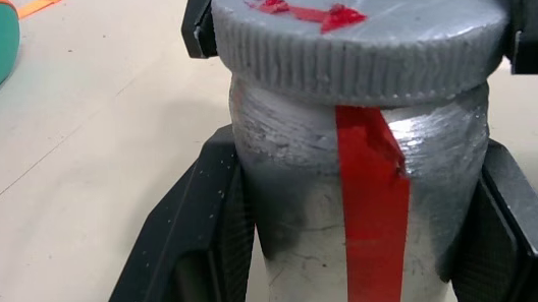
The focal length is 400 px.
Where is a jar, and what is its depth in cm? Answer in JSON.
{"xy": [433, 5], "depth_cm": 6.0}
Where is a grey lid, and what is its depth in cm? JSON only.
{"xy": [427, 44], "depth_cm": 5.3}
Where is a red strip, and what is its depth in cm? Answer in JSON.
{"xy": [374, 181], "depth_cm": 5.9}
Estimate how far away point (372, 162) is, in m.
0.058
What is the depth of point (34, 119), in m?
0.309
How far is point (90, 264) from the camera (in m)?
0.206
